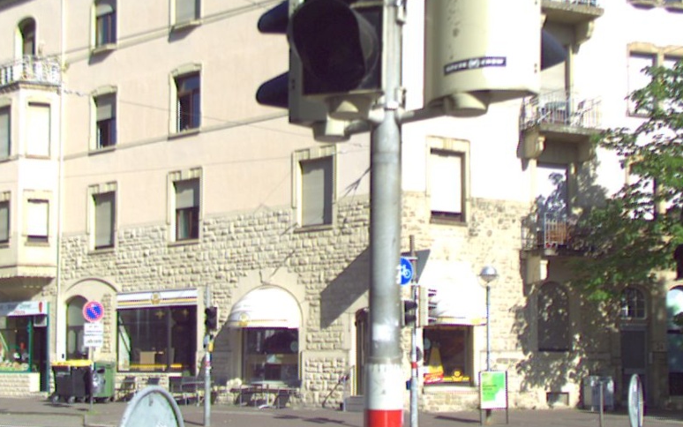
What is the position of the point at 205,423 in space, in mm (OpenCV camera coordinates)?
(-3253, 4866, 20426)

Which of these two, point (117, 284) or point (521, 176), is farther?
point (117, 284)

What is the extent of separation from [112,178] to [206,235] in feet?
15.4

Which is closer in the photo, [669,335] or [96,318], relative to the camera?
[96,318]

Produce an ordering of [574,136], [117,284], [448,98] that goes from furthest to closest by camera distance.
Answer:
[117,284]
[574,136]
[448,98]

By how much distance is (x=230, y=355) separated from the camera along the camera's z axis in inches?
1042

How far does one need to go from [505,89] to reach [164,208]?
26687 millimetres

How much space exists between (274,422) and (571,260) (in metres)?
10.0

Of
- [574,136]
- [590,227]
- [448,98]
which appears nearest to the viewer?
[448,98]

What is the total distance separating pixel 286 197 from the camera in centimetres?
2624

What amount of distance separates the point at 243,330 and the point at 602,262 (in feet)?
35.4

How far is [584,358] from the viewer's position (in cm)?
2613

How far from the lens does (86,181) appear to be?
30.8 m

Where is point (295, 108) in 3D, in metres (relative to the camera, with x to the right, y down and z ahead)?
(-0.17, -0.35, 3.14)

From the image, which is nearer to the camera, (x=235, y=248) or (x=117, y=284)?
(x=235, y=248)

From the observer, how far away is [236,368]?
86.6ft

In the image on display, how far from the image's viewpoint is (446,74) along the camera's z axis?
2.90m

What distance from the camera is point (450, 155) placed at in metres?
25.4

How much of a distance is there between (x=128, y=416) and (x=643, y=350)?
1550 centimetres

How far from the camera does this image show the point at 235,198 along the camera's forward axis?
27.3 m

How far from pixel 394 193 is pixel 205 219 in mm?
6705

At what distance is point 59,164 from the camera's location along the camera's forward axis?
31.5 metres

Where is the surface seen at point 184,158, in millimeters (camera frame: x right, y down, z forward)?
(-5095, -1727, 28554)
